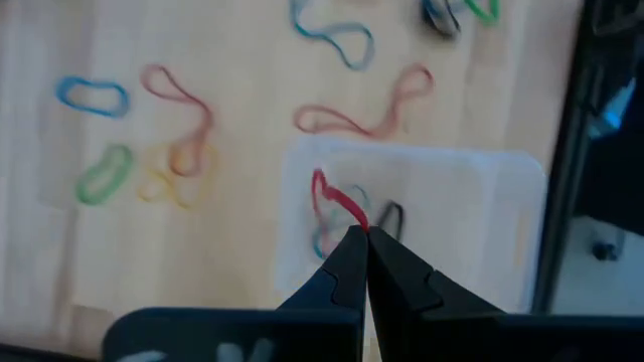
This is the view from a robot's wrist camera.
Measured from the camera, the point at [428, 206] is 32.2 centimetres away.
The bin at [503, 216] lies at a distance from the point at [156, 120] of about 36.3 centimetres.
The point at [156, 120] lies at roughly 33.2 centimetres from the camera.
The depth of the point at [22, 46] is 33.5 centimetres.
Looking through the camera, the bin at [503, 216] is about 32.0 centimetres away.
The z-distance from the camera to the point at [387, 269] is 7.5 centimetres.
